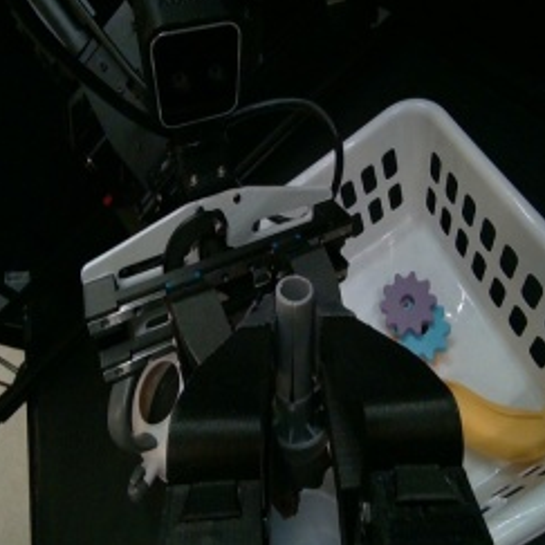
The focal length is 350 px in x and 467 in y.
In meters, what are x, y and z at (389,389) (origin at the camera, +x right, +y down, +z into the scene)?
(0.026, 0.019, 0.078)

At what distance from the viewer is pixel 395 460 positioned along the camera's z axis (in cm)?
7.2

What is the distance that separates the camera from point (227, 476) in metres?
0.072

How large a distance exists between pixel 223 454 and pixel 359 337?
4.6 cm

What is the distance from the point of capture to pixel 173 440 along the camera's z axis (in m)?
0.072

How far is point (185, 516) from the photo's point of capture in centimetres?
6.8

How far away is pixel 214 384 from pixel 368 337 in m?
0.044

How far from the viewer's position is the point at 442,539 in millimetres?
64

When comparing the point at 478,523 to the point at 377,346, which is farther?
the point at 377,346

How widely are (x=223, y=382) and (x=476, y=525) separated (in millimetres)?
55

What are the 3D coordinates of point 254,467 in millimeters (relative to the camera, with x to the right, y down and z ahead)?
(-4, 30, 72)

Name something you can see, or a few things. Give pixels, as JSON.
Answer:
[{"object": "purple gear", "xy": [407, 308]}, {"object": "banana", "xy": [501, 433]}, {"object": "shaft", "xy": [292, 321]}]

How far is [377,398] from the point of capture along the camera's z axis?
2.99 inches

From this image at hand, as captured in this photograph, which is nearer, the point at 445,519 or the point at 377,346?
the point at 445,519

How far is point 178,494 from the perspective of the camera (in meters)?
0.071

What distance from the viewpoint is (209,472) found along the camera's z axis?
7.2 cm
